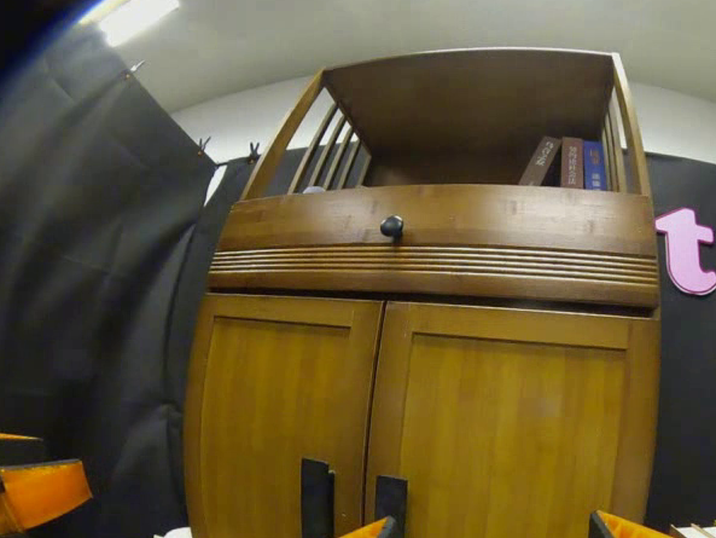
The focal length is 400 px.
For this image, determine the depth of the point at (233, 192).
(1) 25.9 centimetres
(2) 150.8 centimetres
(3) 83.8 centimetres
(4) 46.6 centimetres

2

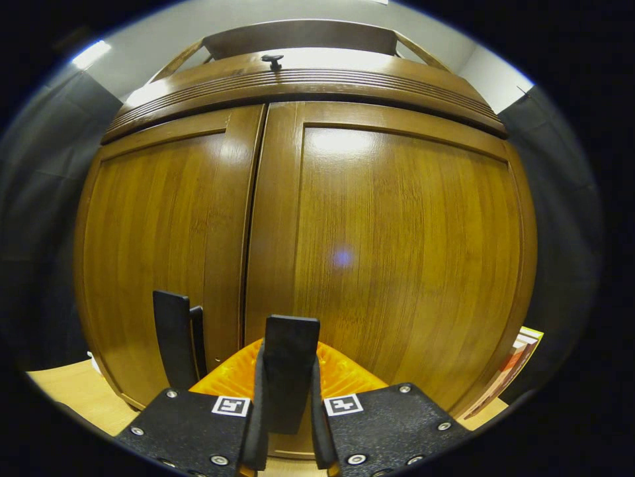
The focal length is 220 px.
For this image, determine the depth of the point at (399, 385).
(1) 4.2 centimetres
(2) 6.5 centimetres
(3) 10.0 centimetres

2

